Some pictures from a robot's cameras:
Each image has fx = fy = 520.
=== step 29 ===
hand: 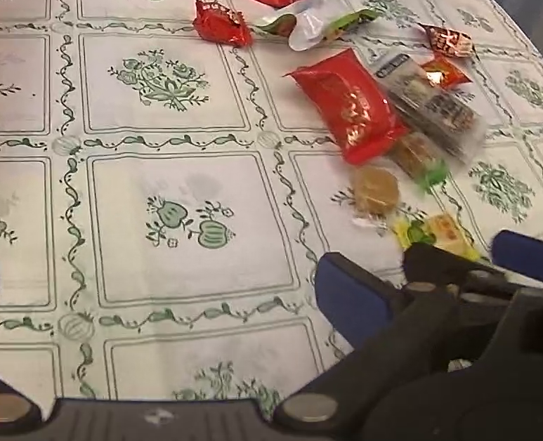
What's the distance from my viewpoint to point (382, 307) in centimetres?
Point (382, 307) has a depth from the camera of 11.1 cm.
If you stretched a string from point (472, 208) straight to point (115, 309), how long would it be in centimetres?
The segment joining point (472, 208) and point (115, 309) has a length of 20.3 cm.
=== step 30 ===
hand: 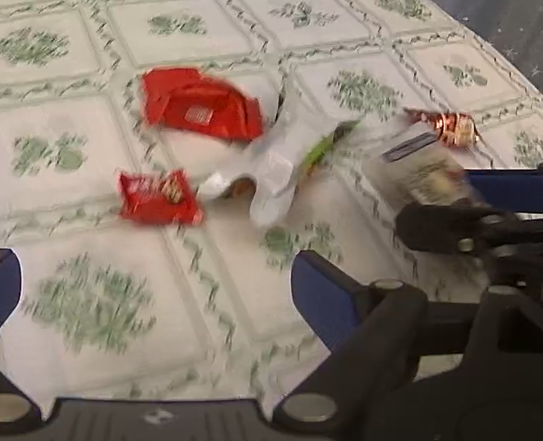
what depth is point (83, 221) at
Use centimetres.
In this image, the depth of point (83, 221) is roughly 22.4 cm.
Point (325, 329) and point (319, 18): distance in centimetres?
The 3D distance between point (325, 329) and point (319, 18) comes to 29.8 cm.
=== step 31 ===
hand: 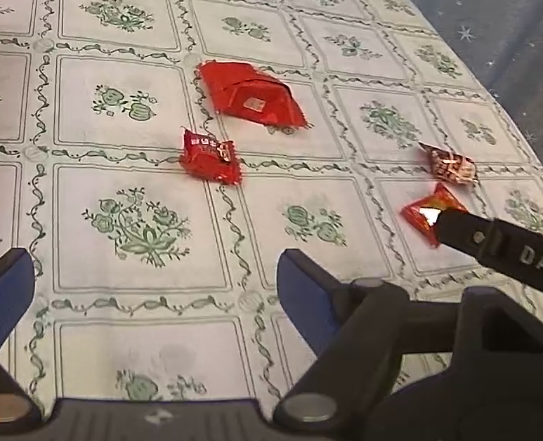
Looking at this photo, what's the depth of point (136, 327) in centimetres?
Along the camera's viewing axis, point (136, 327) is 22.0 cm out.
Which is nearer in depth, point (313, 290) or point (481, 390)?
Looking at point (313, 290) and point (481, 390), what sits nearer the lens is point (481, 390).
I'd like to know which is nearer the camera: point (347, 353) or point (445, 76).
Between point (445, 76) and point (347, 353), the nearer to the camera turns out to be point (347, 353).
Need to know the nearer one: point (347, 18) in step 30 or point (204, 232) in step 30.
Between point (204, 232) in step 30 and point (347, 18) in step 30, the nearer to the camera turns out to be point (204, 232) in step 30.
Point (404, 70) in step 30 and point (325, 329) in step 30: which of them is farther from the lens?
Of point (404, 70) in step 30 and point (325, 329) in step 30, the camera is farther from point (404, 70) in step 30.
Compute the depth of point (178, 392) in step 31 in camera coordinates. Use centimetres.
The distance between the lens and point (178, 392) in step 31 is 21.1 cm.
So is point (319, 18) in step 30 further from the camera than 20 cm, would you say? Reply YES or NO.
YES
